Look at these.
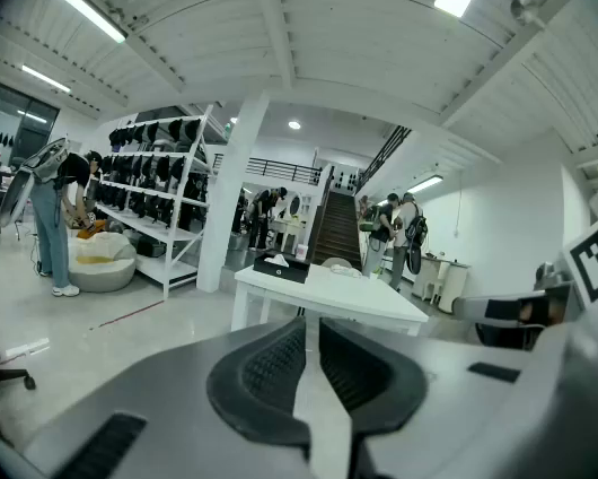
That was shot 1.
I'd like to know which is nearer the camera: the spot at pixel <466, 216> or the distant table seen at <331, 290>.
The distant table seen at <331, 290>
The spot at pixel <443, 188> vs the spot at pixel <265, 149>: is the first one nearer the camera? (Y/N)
Y
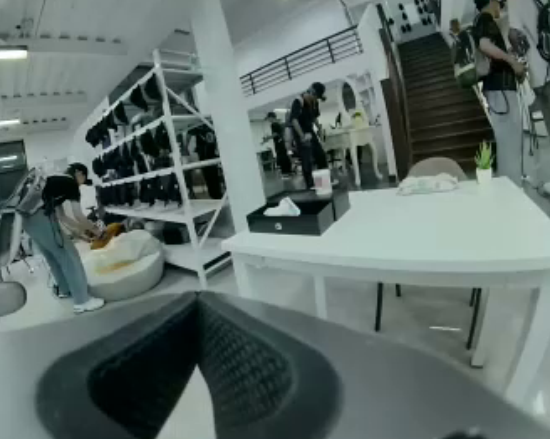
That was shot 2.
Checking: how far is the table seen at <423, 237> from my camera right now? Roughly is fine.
About 0.6 meters
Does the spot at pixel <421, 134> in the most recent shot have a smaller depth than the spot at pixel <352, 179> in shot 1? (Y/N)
Y
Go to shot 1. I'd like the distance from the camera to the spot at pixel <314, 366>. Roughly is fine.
About 1.2 meters
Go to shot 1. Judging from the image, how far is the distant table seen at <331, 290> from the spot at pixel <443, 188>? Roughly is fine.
About 4.2 meters
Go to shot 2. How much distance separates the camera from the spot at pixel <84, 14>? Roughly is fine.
About 1.6 meters
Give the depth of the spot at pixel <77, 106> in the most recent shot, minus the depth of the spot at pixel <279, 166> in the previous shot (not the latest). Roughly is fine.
-4.5 meters
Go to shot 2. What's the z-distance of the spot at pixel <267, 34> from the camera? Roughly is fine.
About 7.2 meters
